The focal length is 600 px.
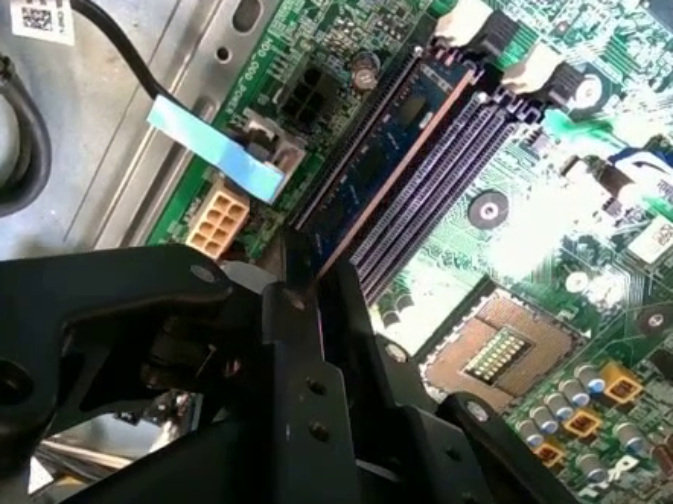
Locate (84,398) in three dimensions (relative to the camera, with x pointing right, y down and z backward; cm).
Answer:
(-4.0, 2.3, -9.0)

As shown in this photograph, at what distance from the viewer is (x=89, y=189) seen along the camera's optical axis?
17.7cm

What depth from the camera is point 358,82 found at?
0.477 ft

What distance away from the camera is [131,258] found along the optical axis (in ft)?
0.334

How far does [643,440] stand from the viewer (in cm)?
22.2

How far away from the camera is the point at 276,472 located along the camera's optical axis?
0.070 metres

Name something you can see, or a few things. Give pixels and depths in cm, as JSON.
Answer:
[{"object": "ram", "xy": [385, 143], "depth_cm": 13.9}]

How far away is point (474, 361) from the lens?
20.5 centimetres

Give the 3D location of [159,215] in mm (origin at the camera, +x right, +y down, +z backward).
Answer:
(-51, -10, -170)

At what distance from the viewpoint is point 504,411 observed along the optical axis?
21.5cm

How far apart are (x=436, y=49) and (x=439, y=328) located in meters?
0.091

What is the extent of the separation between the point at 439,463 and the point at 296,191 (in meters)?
0.098

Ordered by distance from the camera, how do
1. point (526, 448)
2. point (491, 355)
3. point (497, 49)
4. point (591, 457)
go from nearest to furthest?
point (526, 448)
point (497, 49)
point (491, 355)
point (591, 457)

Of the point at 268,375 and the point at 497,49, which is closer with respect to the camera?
the point at 268,375

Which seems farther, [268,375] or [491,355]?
[491,355]

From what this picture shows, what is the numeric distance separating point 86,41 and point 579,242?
153mm

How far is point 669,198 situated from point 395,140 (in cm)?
9.9

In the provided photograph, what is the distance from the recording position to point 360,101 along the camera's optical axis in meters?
0.160
